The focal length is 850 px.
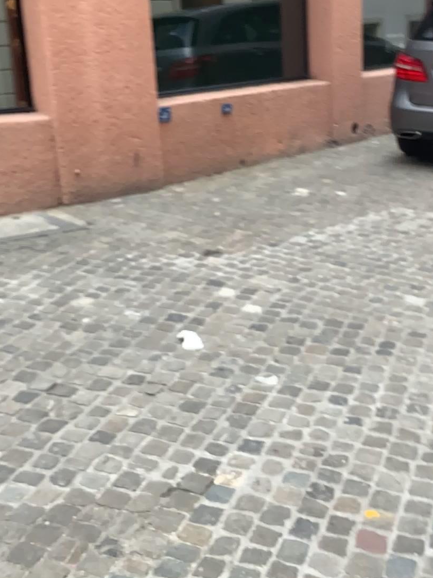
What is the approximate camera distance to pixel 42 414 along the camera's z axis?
3211 mm

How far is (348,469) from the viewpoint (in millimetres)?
2919

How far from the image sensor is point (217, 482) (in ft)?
9.32

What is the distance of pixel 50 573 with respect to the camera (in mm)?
2383

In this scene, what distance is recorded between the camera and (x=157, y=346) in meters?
3.82

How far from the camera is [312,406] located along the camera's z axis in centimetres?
334

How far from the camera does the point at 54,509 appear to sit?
2661mm

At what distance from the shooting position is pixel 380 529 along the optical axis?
8.53 feet
